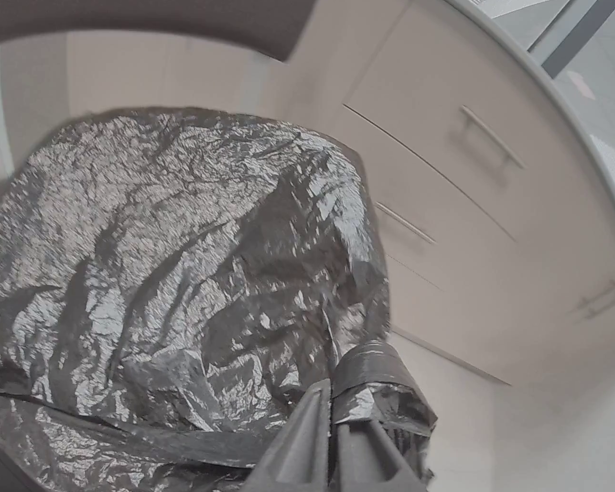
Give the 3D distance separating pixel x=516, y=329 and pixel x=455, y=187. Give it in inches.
21.8
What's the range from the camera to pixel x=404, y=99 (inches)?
13.7
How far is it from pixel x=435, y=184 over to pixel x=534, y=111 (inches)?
8.6
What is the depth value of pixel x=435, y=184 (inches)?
16.7
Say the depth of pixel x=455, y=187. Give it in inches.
16.2
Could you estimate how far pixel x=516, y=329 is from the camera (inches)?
23.1
